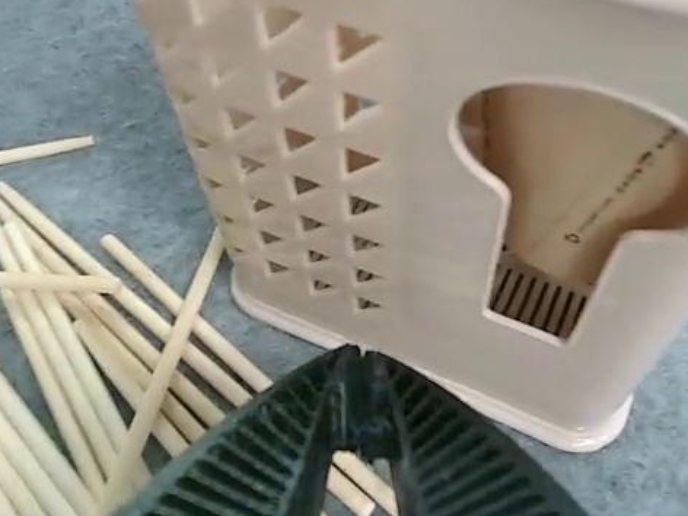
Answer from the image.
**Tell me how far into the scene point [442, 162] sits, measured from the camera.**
approx. 12.9 centimetres

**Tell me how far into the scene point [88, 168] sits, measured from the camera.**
approx. 27.8 centimetres

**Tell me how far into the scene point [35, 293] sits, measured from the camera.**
approx. 23.5 centimetres

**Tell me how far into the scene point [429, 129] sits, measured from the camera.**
approx. 12.4 centimetres

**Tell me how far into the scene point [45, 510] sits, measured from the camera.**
approx. 19.7 centimetres

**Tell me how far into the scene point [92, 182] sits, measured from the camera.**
approx. 27.4 centimetres

